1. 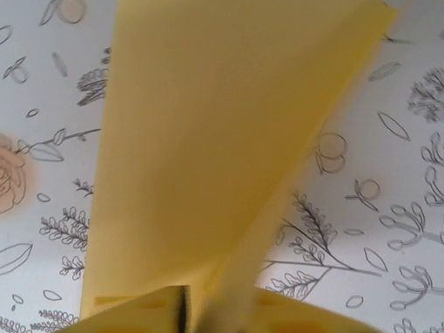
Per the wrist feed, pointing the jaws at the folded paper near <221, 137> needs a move up.
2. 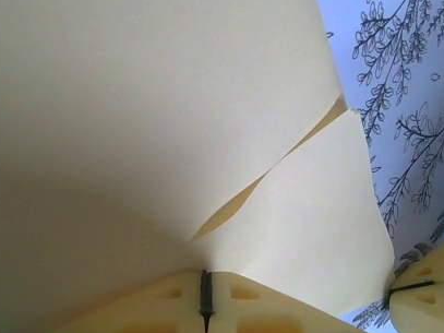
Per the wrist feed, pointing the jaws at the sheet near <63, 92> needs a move up.
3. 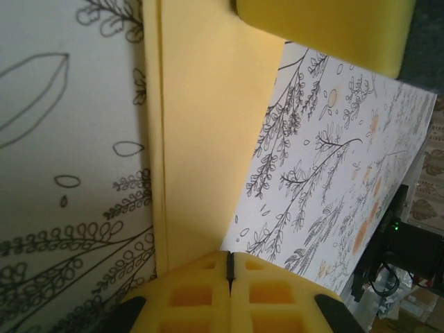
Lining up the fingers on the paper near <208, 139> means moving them 6 mm left and 47 mm up.
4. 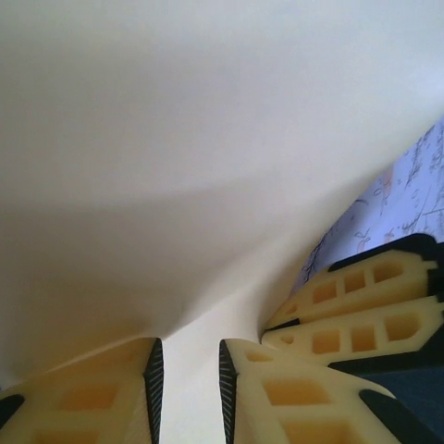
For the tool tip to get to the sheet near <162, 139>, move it 7 mm left, 52 mm up and 17 mm forward.
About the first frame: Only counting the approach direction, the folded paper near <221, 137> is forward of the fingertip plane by 39 mm.
